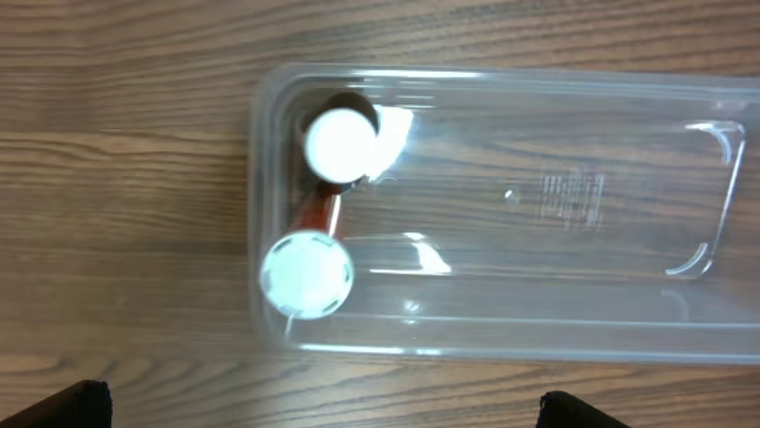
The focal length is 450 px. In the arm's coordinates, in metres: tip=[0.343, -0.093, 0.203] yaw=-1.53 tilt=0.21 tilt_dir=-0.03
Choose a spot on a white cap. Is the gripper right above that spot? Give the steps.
White cap: at (307, 273)
Spot straight below the gripper: (315, 293)
Gap right in the image ≈ -0.004 m
Gap up in the image ≈ 0.007 m
Image right, in the arm's axes = (cos(yaw), sin(yaw)) = (cos(-1.53), sin(-1.53)) = (0.041, -0.999)
Image up, in the arm's axes = (-sin(yaw), cos(yaw)) = (0.999, 0.041)
Move = gap right × image right + gap up × image up = -0.004 × (0.041, -0.999) + 0.007 × (0.999, 0.041) = (0.007, 0.004) m
Goal = tip + move = (0.343, -0.093) + (0.007, 0.004) = (0.350, -0.089) m
Distance to move = √(0.007² + 0.004²) = 0.008 m
Lined up (within 0.02 m)? 0.008 < 0.02, so yes
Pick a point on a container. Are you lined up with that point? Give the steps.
Container: at (550, 194)
Spot straight below the gripper: (315, 293)
Gap right in the image ≈ 0.157 m
Gap up in the image ≈ 0.021 m
Image right, in the arm's axes = (cos(yaw), sin(yaw)) = (cos(-1.53), sin(-1.53)) = (0.041, -0.999)
Image up, in the arm's axes = (-sin(yaw), cos(yaw)) = (0.999, 0.041)
Move = gap right × image right + gap up × image up = 0.157 × (0.041, -0.999) + 0.021 × (0.999, 0.041) = (0.027, -0.156) m
Goal = tip + move = (0.343, -0.093) + (0.027, -0.156) = (0.370, -0.249) m
Distance to move = √(0.027² + (-0.156)²) = 0.158 m
Lined up (within 0.02 m)? 0.158 ≥ 0.02, so no
